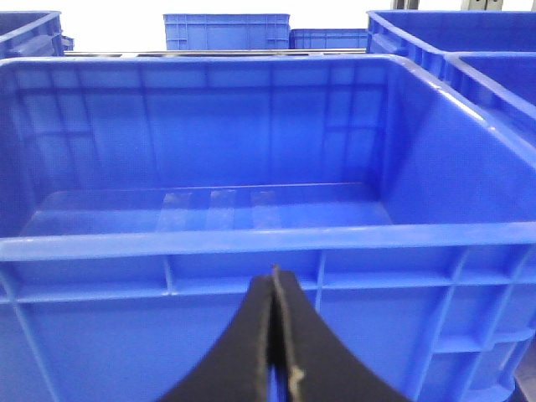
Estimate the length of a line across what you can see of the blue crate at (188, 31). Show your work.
Actual size: about 31.2 cm
Edges: (166, 32), (288, 32)
Apparent size = 288 - 166 = 122 px
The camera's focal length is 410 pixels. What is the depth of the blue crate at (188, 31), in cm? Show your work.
Depth = focal length * actual size / apparent size = 410 * 31.2 / 122 = 104.9 cm
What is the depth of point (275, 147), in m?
0.460
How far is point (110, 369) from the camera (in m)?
0.218
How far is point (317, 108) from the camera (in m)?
0.439
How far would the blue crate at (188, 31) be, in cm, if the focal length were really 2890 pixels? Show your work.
Depth = focal length * actual size / apparent size = 2890 * 31.2 / 122 = 739.1 cm
